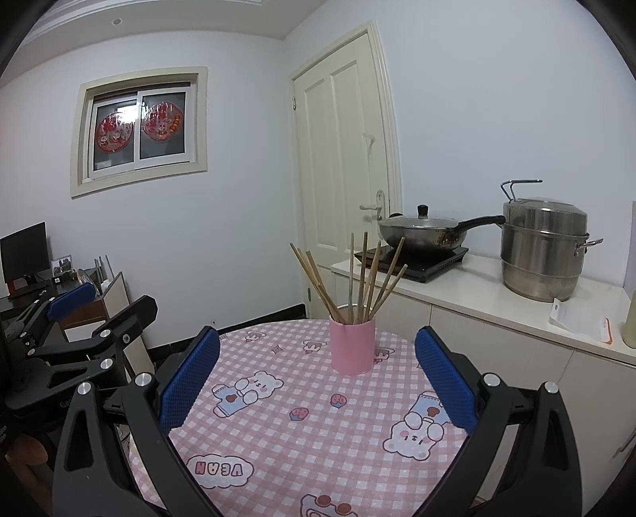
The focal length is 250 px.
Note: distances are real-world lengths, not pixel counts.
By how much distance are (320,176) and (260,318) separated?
46.71 inches

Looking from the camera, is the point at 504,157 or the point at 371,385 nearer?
the point at 371,385

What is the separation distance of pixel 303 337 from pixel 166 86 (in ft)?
6.433

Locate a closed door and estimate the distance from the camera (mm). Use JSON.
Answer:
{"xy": [346, 159], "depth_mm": 1365}

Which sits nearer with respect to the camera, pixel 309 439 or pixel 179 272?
pixel 309 439

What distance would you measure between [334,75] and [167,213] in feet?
4.641

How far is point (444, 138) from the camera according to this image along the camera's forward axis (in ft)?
2.761

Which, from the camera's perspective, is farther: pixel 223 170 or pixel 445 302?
pixel 223 170

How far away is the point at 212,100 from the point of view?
139.8cm

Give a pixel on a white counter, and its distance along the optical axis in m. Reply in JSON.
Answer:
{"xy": [497, 302], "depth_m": 0.451}

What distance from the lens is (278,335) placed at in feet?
1.831

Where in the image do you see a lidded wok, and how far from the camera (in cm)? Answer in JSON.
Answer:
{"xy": [421, 232], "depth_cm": 66.2}

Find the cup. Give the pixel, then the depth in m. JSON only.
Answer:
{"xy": [352, 346], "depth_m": 0.388}

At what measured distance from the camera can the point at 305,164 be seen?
5.583ft

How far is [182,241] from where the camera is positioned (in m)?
1.493

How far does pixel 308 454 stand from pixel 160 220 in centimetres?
161.7

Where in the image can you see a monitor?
(24,255)

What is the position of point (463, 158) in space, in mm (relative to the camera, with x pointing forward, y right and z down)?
(800, 588, -403)

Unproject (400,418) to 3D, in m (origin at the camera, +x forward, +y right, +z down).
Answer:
(0.288, 0.123, 0.232)

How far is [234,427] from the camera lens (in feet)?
0.949

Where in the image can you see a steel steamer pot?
(540, 246)

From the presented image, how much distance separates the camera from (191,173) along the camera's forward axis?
1.446 m

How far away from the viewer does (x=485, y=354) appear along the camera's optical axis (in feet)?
1.383
